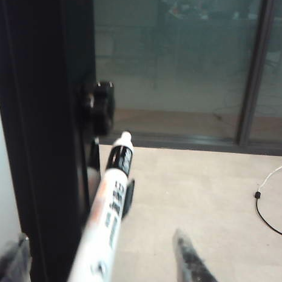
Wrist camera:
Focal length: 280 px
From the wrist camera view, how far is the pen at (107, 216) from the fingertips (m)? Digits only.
0.019

